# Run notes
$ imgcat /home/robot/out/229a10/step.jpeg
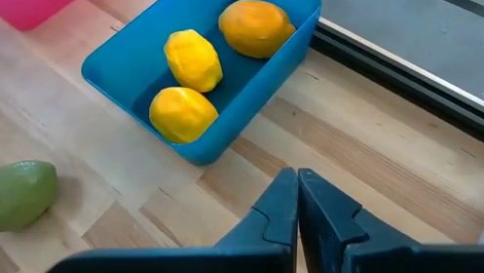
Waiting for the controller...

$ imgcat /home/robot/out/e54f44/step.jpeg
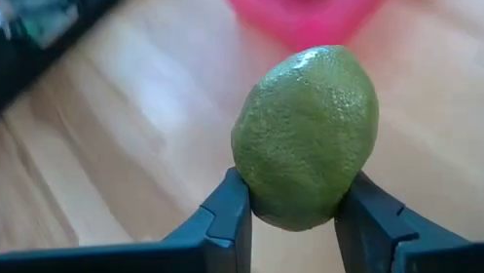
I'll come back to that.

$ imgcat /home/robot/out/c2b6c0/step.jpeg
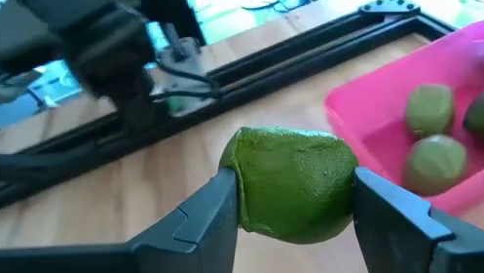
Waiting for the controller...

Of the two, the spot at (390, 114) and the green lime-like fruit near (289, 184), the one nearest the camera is the green lime-like fruit near (289, 184).
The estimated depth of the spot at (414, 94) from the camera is 0.28 m.
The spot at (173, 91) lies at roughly 0.42 m from the camera.
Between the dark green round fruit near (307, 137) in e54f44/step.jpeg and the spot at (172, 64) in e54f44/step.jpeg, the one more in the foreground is the dark green round fruit near (307, 137) in e54f44/step.jpeg.
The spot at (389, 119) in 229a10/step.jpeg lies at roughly 0.29 m from the camera.
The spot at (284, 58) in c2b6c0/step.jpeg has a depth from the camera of 0.43 m.
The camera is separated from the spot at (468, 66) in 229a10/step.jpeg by 1.29 m.
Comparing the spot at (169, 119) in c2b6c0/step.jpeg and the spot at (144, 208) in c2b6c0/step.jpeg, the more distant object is the spot at (169, 119) in c2b6c0/step.jpeg.
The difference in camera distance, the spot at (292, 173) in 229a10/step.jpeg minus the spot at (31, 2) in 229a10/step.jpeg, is -0.26 m.
